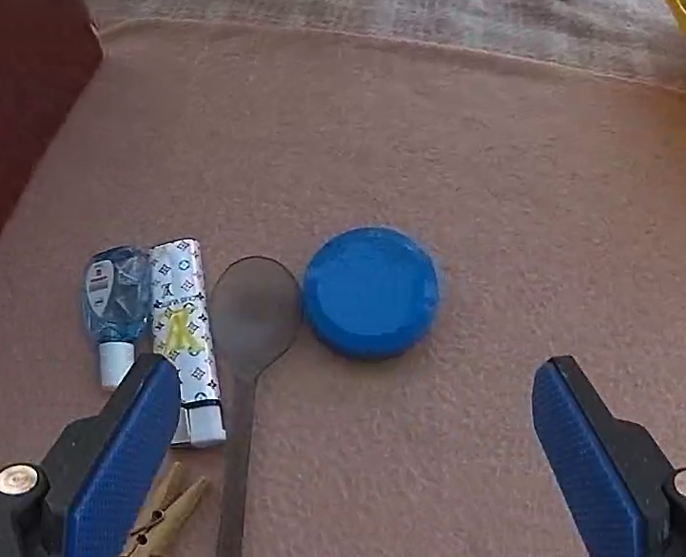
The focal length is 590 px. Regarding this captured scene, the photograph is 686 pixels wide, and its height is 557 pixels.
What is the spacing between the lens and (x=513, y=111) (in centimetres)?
26.0

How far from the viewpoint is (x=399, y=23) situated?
0.955 ft

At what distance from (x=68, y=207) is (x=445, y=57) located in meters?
0.198

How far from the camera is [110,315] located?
0.688ft

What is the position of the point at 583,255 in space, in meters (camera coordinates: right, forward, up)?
(0.098, 0.226, 0.008)

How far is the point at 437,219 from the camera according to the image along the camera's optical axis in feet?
0.778

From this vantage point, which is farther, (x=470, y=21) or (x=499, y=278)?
(x=470, y=21)

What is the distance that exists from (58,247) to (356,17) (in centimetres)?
19.4

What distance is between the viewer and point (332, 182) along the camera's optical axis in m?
0.248

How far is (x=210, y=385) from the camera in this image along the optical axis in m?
0.203

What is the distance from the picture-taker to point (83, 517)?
0.238 feet

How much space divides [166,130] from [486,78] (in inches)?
6.21

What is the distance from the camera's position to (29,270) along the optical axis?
0.780ft

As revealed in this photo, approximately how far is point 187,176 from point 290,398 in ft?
0.365

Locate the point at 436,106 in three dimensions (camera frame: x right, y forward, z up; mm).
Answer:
(44, 263, 79)

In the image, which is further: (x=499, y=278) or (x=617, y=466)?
(x=499, y=278)

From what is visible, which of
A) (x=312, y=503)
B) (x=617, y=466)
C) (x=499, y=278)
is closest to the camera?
(x=617, y=466)
